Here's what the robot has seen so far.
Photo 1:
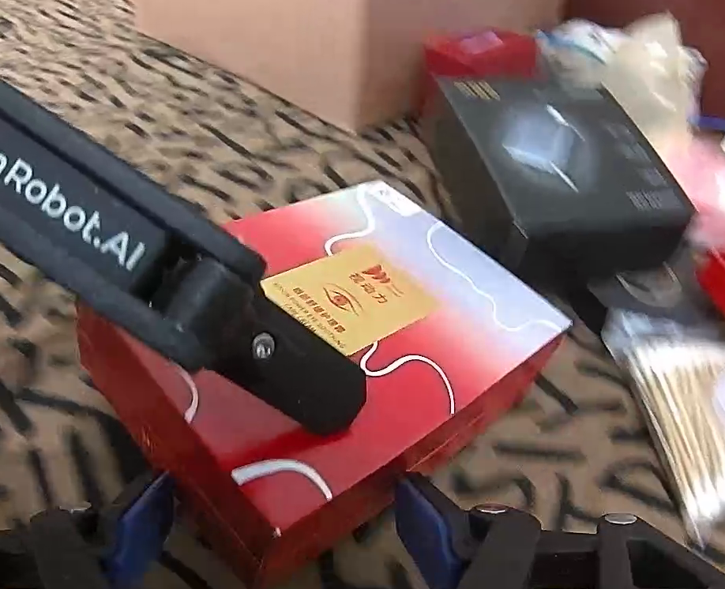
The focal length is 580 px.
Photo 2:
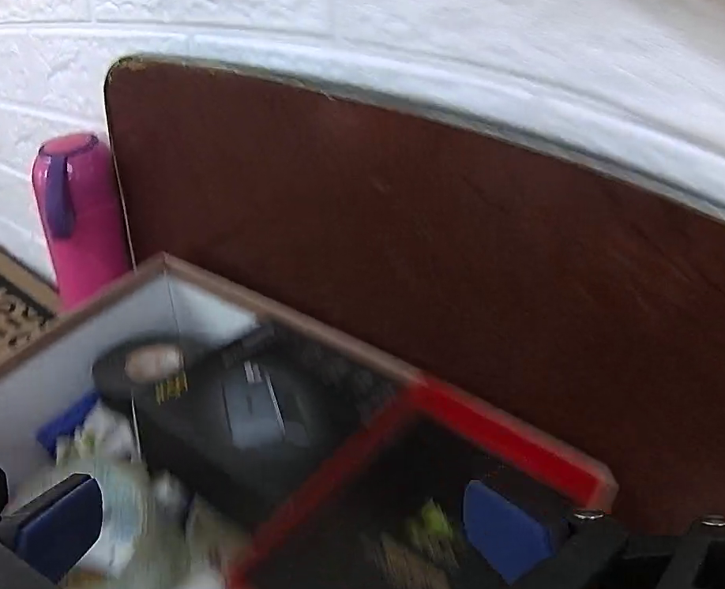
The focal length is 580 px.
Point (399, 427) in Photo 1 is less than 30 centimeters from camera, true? Yes
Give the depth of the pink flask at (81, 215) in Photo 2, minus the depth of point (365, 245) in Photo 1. 17.9 centimeters
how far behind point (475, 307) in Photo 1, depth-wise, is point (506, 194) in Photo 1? 5.6 centimeters
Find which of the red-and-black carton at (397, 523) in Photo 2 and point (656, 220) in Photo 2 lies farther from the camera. The red-and-black carton at (397, 523) in Photo 2
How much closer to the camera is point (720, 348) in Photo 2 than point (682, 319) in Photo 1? 5.3 centimeters
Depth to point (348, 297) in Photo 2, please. 30.6 centimeters
